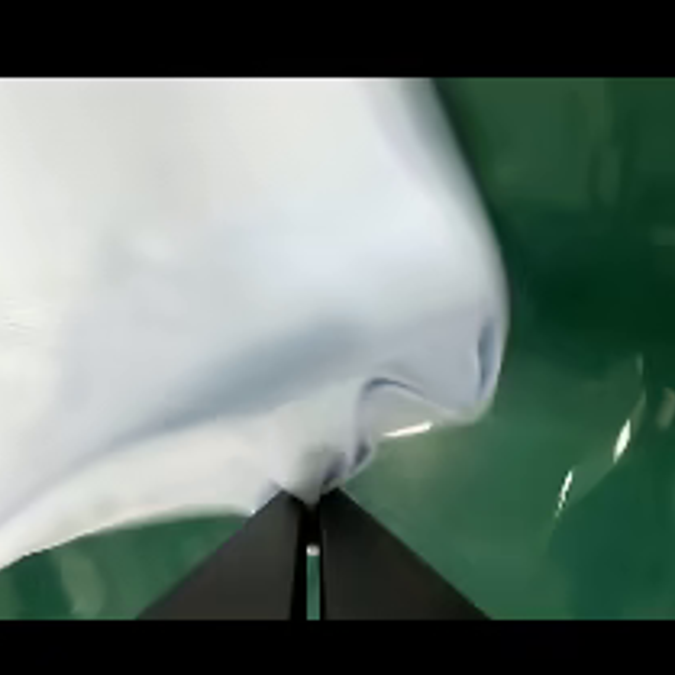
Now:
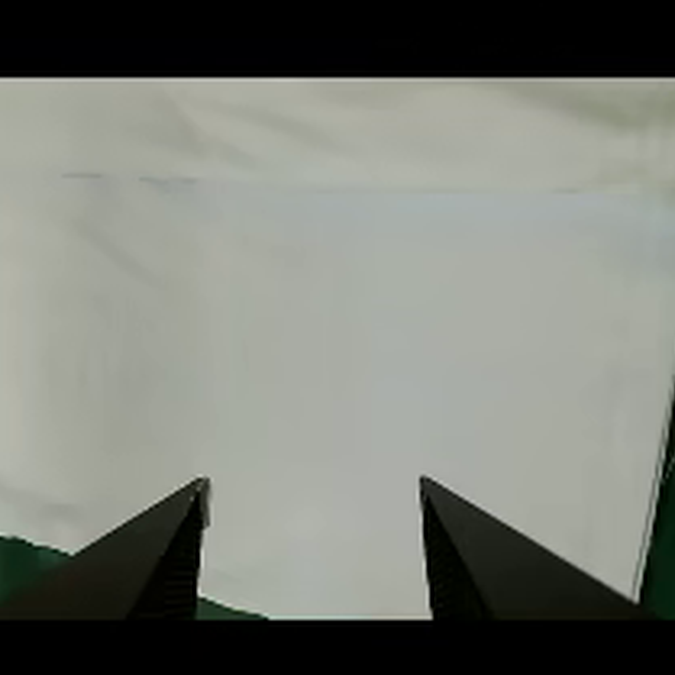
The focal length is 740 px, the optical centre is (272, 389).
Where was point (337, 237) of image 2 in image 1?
out of view
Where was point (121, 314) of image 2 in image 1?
out of view
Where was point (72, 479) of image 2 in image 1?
out of view
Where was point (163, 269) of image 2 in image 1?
out of view
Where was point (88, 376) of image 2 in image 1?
out of view
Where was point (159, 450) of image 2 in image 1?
out of view
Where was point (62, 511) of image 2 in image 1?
out of view
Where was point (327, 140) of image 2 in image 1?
out of view
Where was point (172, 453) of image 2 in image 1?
out of view
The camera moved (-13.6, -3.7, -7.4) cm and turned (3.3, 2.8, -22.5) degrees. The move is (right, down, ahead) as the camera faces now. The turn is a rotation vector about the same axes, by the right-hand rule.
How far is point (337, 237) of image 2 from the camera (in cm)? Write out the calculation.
Same point in image 1: out of view, so can't triangulate
Depth by eye ≈ 35.4 cm
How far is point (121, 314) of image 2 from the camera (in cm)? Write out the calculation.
Same point in image 1: out of view, so can't triangulate
Depth by eye ≈ 42.2 cm
